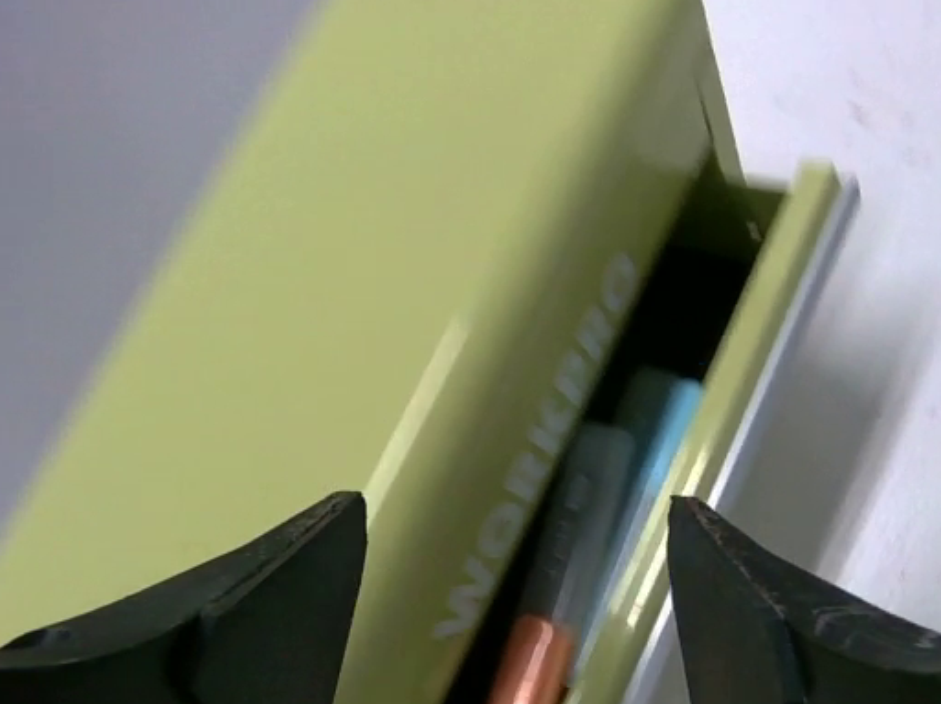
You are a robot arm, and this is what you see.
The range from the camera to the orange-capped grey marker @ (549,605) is 24cm.
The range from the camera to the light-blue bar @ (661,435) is 27cm.
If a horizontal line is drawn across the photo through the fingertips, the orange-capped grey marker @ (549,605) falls below it.
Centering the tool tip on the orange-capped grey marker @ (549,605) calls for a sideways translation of 1cm right.
